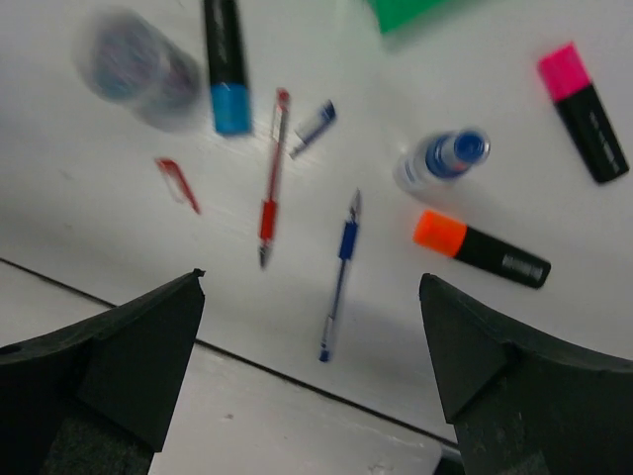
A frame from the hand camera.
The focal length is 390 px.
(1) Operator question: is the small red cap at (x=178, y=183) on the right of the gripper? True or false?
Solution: False
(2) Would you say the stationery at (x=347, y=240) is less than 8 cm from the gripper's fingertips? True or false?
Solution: False
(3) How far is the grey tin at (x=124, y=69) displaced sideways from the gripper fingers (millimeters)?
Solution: Left: 130 mm
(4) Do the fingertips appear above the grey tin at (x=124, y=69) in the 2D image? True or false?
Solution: False
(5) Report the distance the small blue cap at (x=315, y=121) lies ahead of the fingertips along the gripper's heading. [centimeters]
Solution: About 17.6 cm
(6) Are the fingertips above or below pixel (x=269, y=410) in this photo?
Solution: Above
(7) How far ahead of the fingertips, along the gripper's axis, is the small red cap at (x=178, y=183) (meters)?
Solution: About 0.144 m
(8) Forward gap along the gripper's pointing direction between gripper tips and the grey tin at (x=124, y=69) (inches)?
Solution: About 6.6 in
